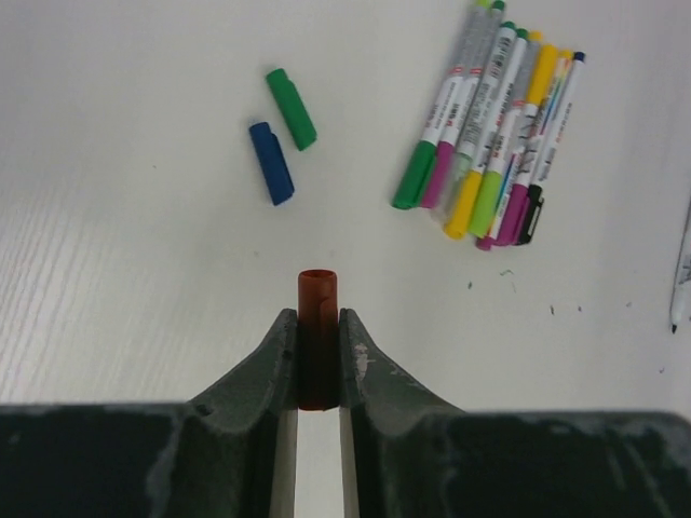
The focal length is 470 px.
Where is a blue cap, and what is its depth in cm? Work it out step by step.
Pixel: (275, 172)
Endpoints: (258, 123), (285, 200)
Size in pixels = √((285 − 258)² + (200 − 123)²) = 82 px
Actual size ≈ 4.0 cm
Depth = focal length × actual size / size in pixels = 470 × 4.0 / 82 = 22.9 cm
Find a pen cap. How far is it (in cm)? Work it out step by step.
Pixel: (282, 86)
Endpoints: (274, 70), (309, 144)
Size in pixels = √((309 − 274)² + (144 − 70)²) = 82 px
Actual size ≈ 4.1 cm
Depth = focal length × actual size / size in pixels = 470 × 4.1 / 82 = 23.5 cm
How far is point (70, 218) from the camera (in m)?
0.211
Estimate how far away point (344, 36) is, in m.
0.257
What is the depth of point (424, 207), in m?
0.277
